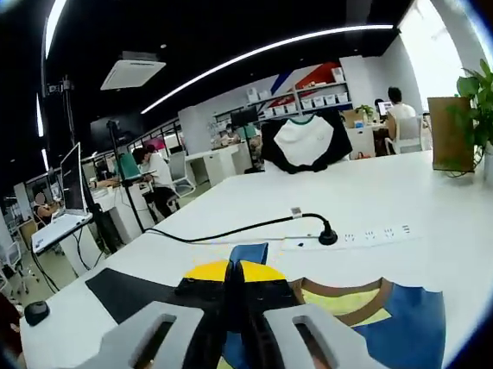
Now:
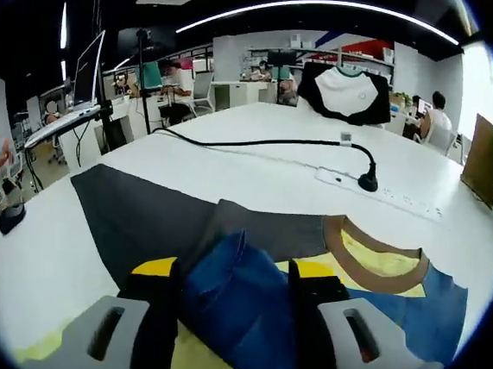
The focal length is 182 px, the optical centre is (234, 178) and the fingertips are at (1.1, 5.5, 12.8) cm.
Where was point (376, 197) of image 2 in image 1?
[338, 246]
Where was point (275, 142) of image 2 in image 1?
[243, 229]
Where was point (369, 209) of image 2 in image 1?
[331, 261]
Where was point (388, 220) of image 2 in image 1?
[348, 264]
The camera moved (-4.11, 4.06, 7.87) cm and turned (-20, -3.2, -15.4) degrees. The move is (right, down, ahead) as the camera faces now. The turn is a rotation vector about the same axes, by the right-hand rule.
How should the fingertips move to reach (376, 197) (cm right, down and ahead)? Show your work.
Same point in image 1: (338, 246)
Lens distortion: too large to triangulate
Depth ≈ 21.0 cm
Right of the camera ≈ 21.2 cm
Down from the camera ≈ 2.7 cm
Offset = (right, down, depth) - fingertips = (21.2, 2.7, 21.0) - (1.1, 5.5, 12.8) = (20.1, -2.8, 8.2) cm
Between the fingers? no
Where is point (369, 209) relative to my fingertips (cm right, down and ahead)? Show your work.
Same point in image 1: (331, 261)
Lens distortion: too large to triangulate
Depth ≈ 19.0 cm
Right of the camera ≈ 17.8 cm
Down from the camera ≈ 4.1 cm
Offset = (right, down, depth) - fingertips = (17.8, 4.1, 19.0) - (1.1, 5.5, 12.8) = (16.7, -1.4, 6.2) cm
Between the fingers? no
